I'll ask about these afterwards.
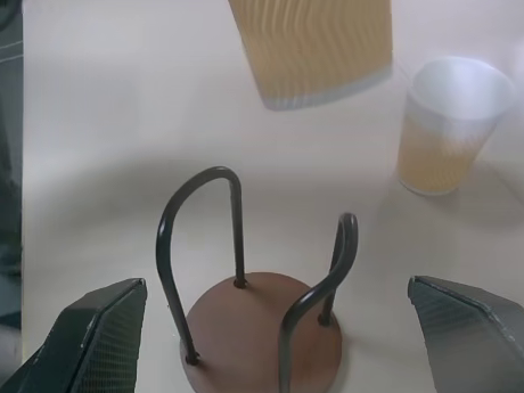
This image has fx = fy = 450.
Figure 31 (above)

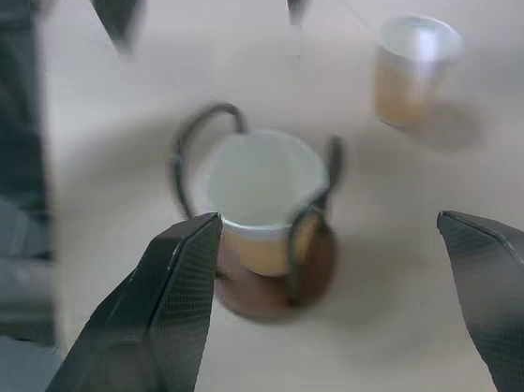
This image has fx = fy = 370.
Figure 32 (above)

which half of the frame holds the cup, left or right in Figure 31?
Right.

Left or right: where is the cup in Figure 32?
Right.

